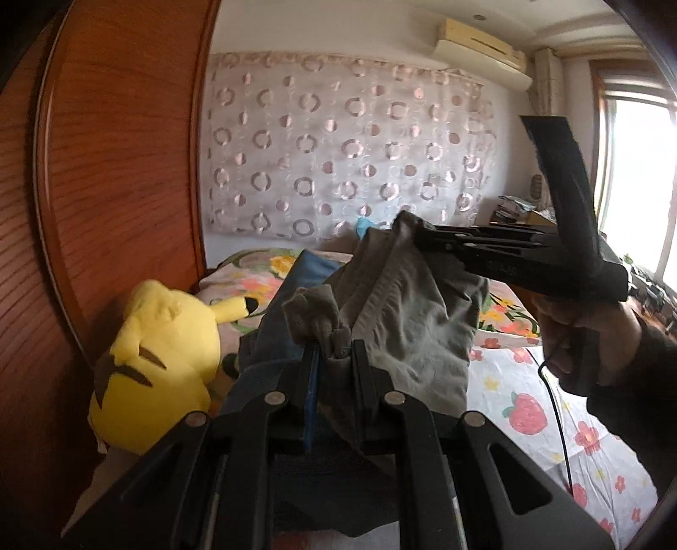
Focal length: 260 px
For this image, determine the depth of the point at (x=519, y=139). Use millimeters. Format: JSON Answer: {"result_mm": 1606}
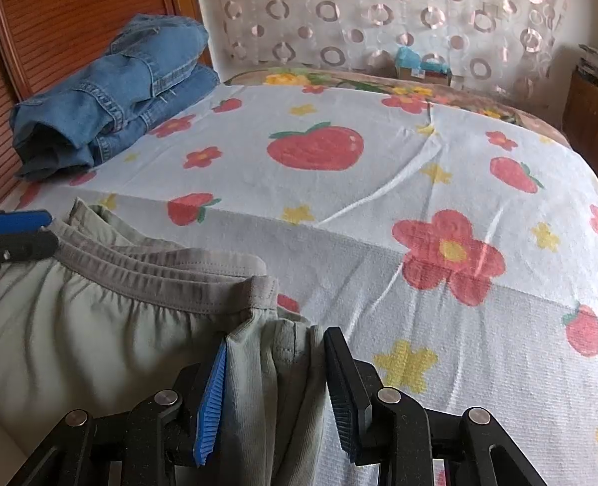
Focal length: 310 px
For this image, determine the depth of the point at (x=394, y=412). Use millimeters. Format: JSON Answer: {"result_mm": 67}
